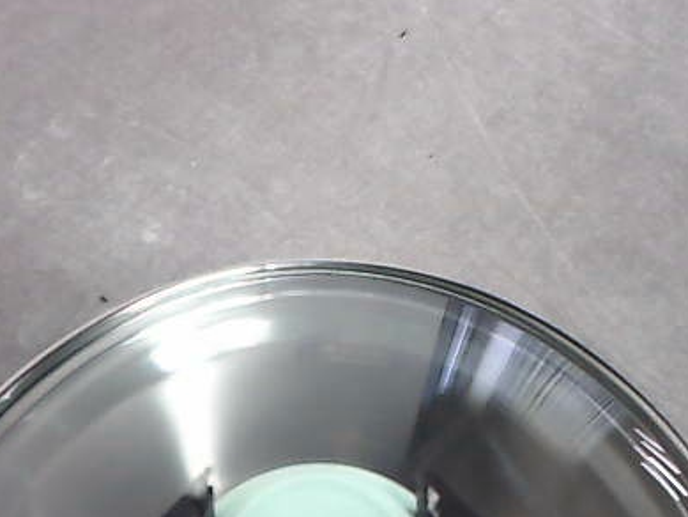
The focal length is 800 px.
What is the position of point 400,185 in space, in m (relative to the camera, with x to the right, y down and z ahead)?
(0.027, -0.035, 0.387)

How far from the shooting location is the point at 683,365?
0.333 metres

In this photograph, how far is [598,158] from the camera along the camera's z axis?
1.313 ft

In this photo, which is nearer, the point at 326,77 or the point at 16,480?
the point at 16,480

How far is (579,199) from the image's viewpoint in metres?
0.384

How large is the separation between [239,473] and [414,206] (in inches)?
8.86

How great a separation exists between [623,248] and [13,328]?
269mm

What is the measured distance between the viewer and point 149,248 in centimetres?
36.0

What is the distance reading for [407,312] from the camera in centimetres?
18.5

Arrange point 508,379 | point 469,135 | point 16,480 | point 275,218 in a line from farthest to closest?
1. point 469,135
2. point 275,218
3. point 508,379
4. point 16,480

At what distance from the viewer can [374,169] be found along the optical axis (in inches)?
15.44

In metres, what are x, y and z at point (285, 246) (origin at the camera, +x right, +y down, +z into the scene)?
(-0.026, -0.005, 0.363)

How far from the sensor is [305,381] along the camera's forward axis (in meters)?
0.184

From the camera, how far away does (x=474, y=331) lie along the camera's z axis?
0.596 ft

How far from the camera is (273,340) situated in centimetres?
18.2

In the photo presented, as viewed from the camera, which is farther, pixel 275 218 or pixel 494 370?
pixel 275 218

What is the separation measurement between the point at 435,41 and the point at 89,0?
19.5 centimetres

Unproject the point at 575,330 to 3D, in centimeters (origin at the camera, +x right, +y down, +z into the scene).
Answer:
(9.8, 3.1, 34.2)

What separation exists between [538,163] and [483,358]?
23.5cm

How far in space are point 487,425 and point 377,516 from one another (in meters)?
0.082

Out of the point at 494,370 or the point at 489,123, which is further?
the point at 489,123

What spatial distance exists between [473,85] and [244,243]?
0.153 m

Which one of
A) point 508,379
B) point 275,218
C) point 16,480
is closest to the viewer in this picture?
point 16,480
